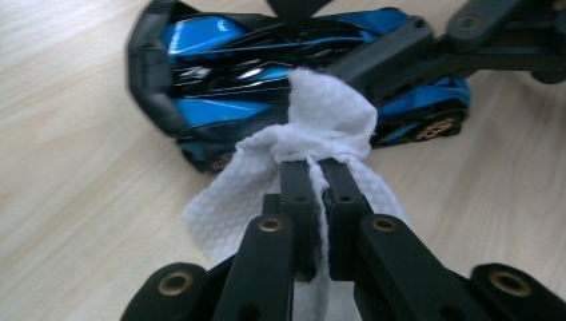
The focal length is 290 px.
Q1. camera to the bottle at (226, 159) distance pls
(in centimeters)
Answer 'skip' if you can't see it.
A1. skip

